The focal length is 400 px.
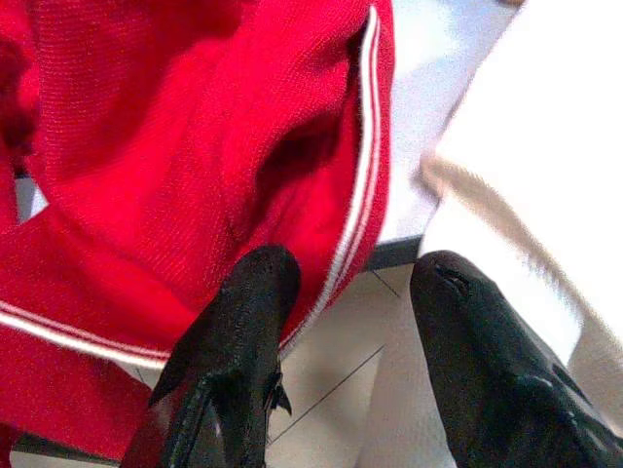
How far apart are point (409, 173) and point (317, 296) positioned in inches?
2.21

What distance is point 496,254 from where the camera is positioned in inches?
4.69

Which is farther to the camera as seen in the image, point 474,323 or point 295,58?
point 295,58

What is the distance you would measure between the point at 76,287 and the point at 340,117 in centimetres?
9.8

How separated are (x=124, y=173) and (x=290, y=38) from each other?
0.239ft

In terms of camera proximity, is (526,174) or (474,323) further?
(526,174)

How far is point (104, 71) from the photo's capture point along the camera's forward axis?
11.6cm

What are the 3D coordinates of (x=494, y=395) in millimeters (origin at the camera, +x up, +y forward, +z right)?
(-25, 61, 28)

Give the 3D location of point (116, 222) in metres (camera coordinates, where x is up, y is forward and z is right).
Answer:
(0.004, 0.124, -0.063)

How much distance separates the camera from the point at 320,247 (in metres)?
0.112

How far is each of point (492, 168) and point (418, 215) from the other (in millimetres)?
27

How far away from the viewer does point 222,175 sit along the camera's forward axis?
0.339ft

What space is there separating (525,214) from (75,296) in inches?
5.50

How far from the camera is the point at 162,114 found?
0.448 feet

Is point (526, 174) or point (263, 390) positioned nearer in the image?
point (263, 390)

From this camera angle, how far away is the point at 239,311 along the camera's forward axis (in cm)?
7.1

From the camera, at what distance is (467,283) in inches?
3.09

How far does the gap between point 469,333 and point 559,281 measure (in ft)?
0.214

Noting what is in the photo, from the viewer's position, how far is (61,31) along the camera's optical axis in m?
0.102

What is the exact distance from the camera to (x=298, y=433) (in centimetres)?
76.8

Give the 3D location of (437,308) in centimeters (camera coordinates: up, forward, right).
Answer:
(-1.5, 8.4, 2.6)
